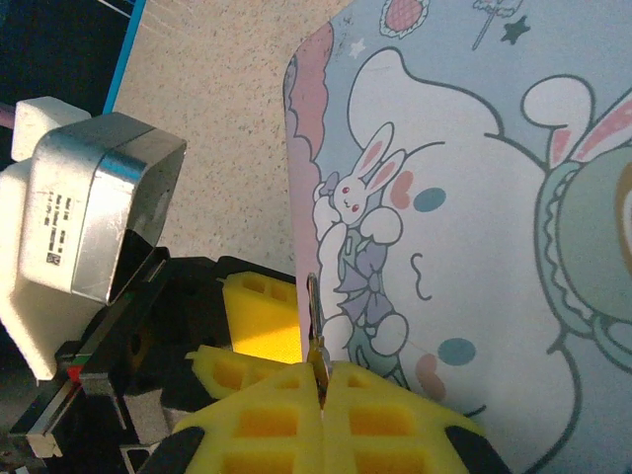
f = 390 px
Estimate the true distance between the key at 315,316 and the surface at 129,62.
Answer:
518 millimeters or so.
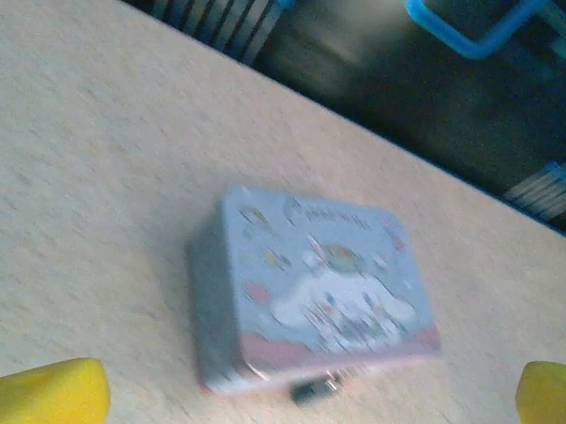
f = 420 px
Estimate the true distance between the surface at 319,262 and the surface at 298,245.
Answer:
20 millimeters or so.
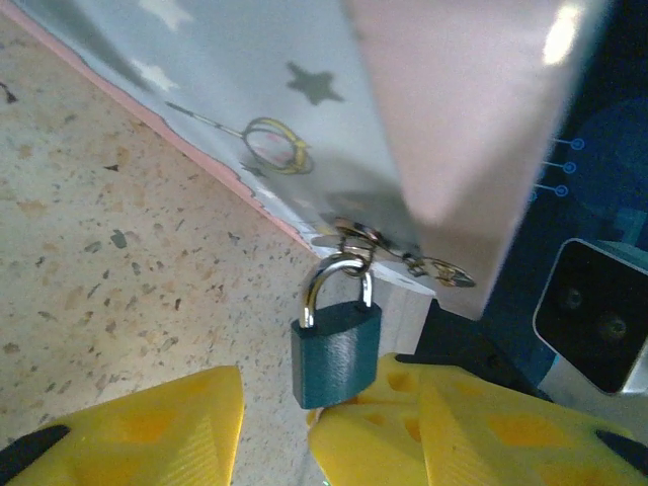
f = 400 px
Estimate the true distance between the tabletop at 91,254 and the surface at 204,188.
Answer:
33 millimeters or so.
